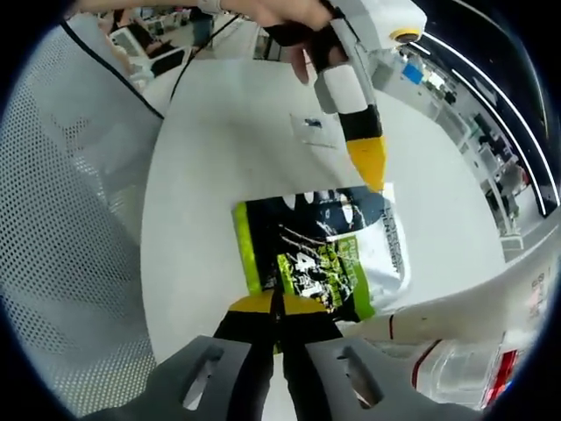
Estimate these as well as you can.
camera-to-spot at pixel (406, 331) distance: 3.1 inches
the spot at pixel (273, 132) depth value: 8.1 inches
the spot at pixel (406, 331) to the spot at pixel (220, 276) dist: 5.2 inches
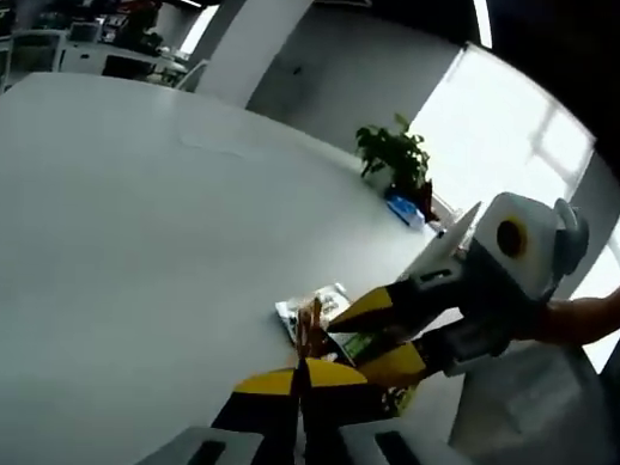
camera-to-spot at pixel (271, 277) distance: 9.8 inches
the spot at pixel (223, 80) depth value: 90.2 inches
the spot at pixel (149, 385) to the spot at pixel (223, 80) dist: 115.2 inches
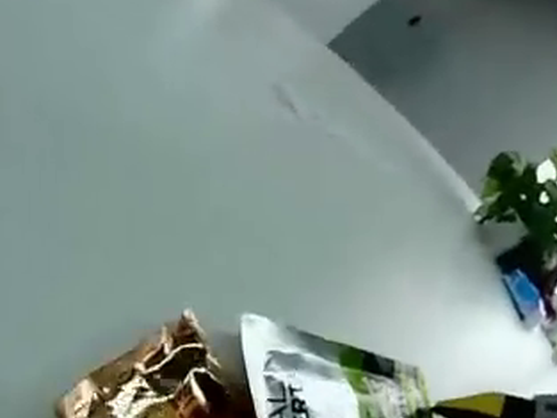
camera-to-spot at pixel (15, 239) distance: 3.9 inches
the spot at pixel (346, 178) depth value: 13.9 inches
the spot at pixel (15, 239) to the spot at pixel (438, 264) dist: 16.9 inches
